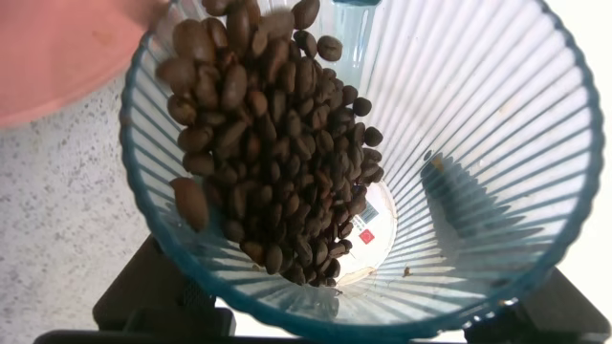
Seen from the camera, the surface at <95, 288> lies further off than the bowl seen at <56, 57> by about eighteen centimetres.
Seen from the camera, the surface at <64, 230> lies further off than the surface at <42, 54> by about twelve centimetres.
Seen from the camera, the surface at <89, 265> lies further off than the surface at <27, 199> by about eight centimetres.
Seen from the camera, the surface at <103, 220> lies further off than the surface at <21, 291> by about four centimetres.
